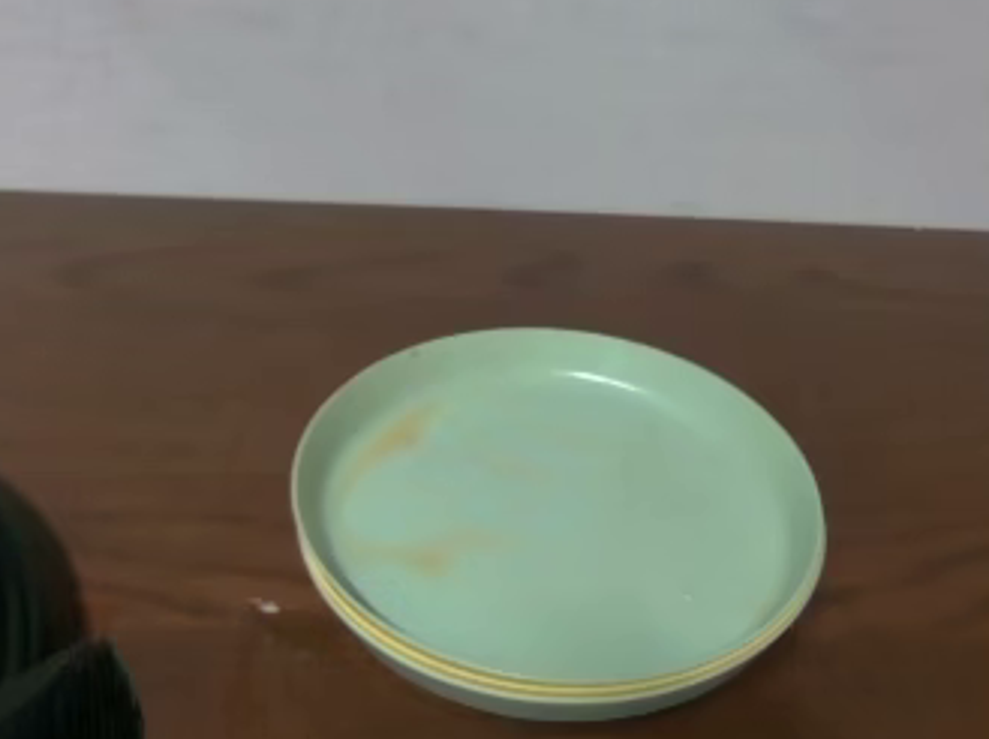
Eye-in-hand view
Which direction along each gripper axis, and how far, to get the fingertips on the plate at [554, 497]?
1.4 centimeters to the left / 12.9 centimeters down / 23.2 centimeters forward

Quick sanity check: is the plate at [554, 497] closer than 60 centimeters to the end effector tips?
yes

